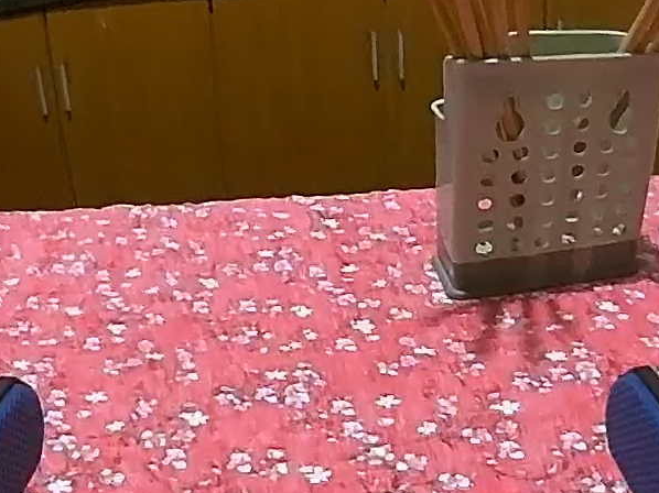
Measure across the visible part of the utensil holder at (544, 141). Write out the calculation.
Actual span ~ 15.7 cm
Edge pixels: (549, 31), (553, 286)
Apparent span = sqrt((553 - 549)**2 + (286 - 31)**2) = 255 px
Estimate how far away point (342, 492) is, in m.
0.258
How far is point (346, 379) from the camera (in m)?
0.330
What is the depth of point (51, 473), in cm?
26.8
